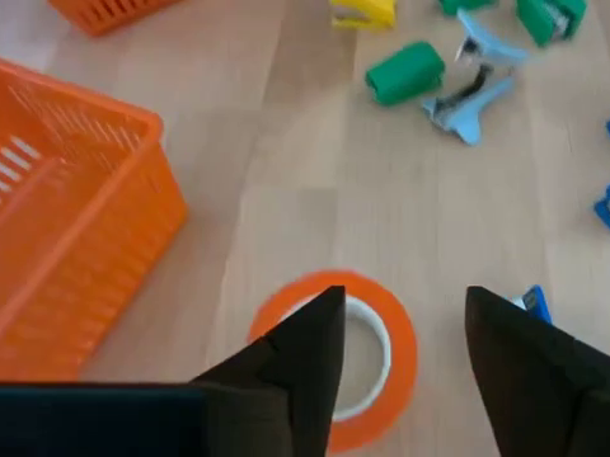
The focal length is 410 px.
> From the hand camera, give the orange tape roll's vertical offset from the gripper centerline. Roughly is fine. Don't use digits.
Five centimetres down
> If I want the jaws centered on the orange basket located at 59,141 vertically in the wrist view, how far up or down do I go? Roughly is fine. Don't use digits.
Three centimetres up
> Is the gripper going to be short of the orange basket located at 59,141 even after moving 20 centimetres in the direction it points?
No
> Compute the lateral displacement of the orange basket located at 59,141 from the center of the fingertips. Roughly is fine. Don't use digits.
Sixteen centimetres left
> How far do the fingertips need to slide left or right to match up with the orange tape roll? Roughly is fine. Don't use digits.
One centimetre left
